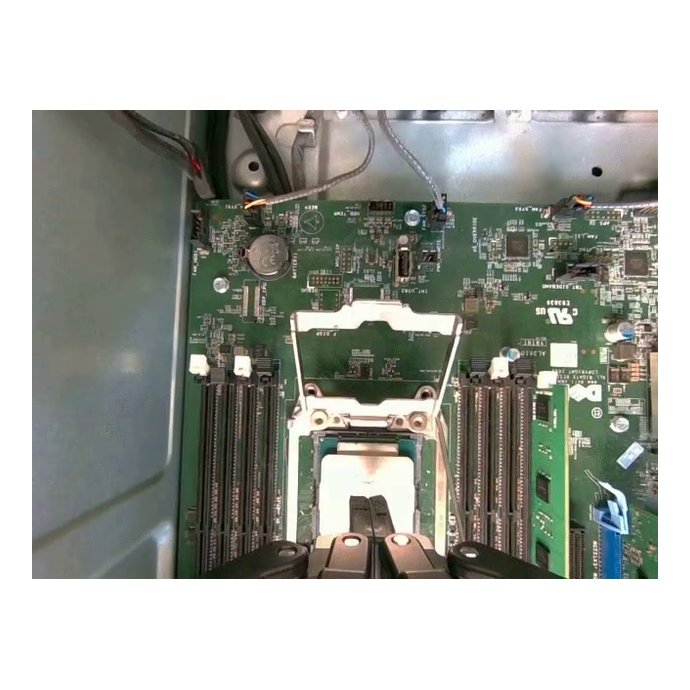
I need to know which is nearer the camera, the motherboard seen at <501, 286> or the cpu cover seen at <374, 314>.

The cpu cover

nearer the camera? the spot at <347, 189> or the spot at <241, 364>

The spot at <241, 364>

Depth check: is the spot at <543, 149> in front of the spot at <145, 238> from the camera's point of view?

No

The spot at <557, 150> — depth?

Around 21 centimetres

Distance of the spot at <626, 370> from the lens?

Around 18 centimetres

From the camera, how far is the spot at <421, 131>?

Around 21 centimetres

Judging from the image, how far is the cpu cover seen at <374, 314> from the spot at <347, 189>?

Around 11 centimetres

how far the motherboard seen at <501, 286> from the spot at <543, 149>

Around 8 centimetres

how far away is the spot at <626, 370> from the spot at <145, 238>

Around 23 centimetres

